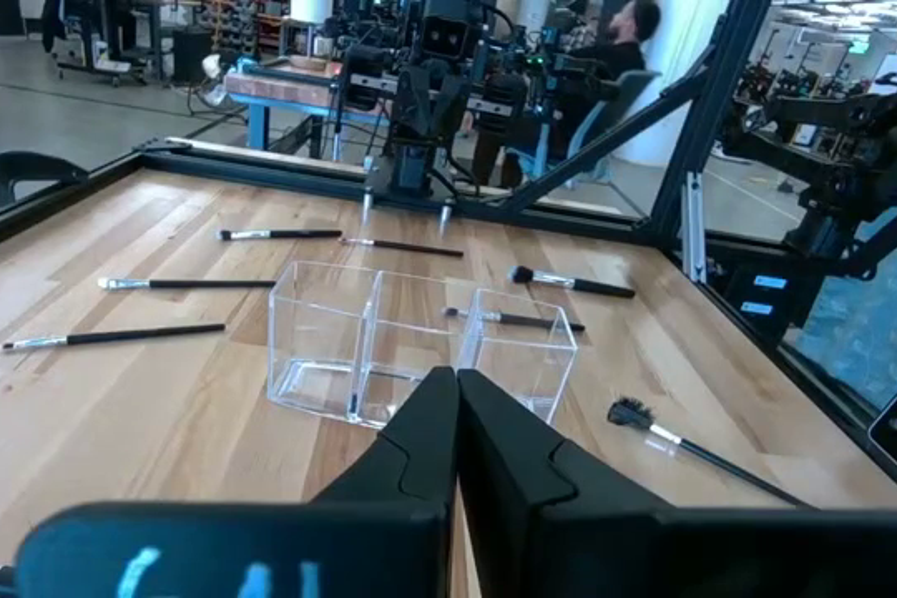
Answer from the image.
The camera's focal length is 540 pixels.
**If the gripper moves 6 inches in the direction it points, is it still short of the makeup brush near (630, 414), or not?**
yes

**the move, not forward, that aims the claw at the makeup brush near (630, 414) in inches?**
Adjust 5.7 inches to the right and 6.0 inches down.

